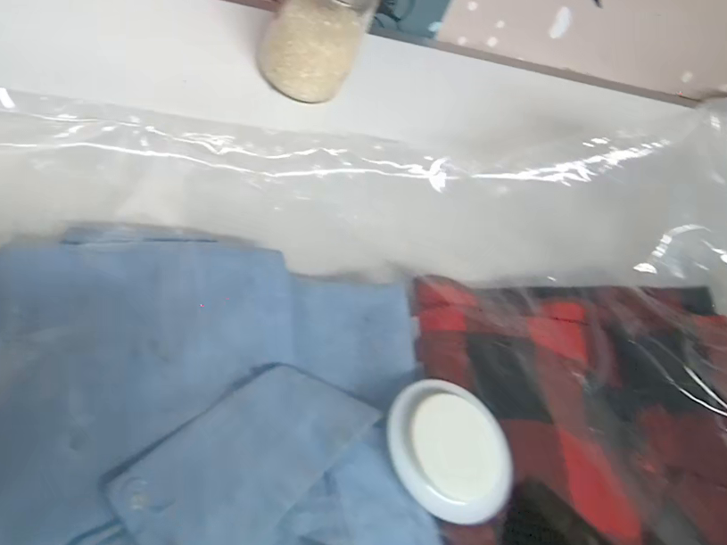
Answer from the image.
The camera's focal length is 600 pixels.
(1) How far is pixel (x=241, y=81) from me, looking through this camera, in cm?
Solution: Approx. 39.2 centimetres
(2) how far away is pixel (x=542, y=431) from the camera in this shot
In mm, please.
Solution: Approx. 319 millimetres
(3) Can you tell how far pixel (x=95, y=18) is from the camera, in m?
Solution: Approx. 0.358 metres
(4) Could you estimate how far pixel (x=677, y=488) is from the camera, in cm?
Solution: Approx. 34.5 centimetres
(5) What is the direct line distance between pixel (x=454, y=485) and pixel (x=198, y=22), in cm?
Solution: Approx. 31.3 centimetres
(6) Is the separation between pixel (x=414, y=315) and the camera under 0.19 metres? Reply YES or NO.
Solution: NO
